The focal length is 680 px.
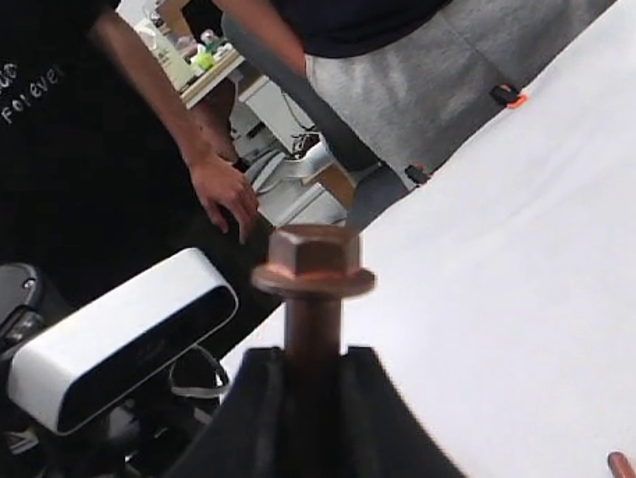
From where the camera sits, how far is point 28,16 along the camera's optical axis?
37.03 inches

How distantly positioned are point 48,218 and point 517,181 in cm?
72.9

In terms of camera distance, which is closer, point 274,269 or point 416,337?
point 274,269

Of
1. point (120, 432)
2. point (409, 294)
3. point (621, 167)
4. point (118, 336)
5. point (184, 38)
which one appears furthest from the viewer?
point (184, 38)

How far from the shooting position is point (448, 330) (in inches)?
20.15

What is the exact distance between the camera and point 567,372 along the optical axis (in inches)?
16.17

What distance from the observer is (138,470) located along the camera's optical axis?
21.4 cm

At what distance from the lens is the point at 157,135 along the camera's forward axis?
3.586ft

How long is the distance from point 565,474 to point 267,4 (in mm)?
683

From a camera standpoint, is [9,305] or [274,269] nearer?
[274,269]

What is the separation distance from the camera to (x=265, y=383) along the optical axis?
10.2 centimetres

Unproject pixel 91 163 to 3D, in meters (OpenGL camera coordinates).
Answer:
(-0.345, 0.114, -1.033)

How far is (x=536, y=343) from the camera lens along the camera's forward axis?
1.455ft

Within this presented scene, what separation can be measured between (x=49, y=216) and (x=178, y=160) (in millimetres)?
220

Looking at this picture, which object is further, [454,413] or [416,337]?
[416,337]

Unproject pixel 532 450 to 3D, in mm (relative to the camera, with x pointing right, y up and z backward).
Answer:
(118, -116, -389)

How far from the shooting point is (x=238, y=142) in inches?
140.68

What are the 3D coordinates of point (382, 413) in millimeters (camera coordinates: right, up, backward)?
(9, -24, -95)

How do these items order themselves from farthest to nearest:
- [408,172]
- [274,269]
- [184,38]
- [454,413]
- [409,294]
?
[184,38], [408,172], [409,294], [454,413], [274,269]

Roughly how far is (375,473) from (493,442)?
0.35m

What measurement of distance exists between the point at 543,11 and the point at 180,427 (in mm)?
676

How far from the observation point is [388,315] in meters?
0.58

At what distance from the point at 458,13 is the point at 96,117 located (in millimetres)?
566
